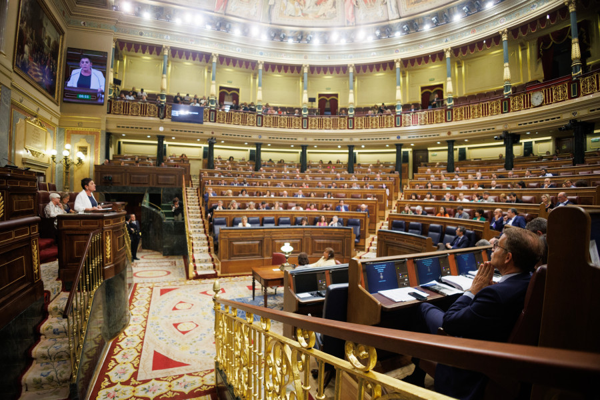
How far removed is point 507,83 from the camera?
1218cm

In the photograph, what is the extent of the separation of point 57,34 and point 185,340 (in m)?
12.6

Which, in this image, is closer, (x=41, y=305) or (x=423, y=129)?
(x=41, y=305)

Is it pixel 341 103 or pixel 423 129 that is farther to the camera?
pixel 341 103

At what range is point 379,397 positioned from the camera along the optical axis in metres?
0.87

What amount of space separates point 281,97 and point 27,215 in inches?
676

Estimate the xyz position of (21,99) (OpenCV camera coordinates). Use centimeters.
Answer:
(-799, -288, 842)

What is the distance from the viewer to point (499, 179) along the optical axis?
8.80 m

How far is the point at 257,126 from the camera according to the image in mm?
15305

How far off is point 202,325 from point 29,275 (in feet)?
7.40

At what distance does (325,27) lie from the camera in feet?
51.6

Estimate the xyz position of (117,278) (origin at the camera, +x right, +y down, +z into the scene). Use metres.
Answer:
(-2.79, 1.20, 4.48)

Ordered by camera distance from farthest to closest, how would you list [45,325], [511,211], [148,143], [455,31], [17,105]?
[148,143] → [455,31] → [17,105] → [511,211] → [45,325]

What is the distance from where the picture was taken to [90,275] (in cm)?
357

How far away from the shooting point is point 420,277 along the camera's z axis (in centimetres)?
336

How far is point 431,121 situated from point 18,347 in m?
15.1

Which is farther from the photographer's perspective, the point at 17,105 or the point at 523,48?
the point at 523,48

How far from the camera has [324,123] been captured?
1564 centimetres

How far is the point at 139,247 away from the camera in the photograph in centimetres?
1052

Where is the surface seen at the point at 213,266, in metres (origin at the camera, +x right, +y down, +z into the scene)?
(-2.10, 1.62, 7.16)

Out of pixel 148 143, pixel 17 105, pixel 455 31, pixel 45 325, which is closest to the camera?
pixel 45 325

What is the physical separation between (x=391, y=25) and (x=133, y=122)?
43.9 ft

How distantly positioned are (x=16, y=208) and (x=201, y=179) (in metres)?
9.11
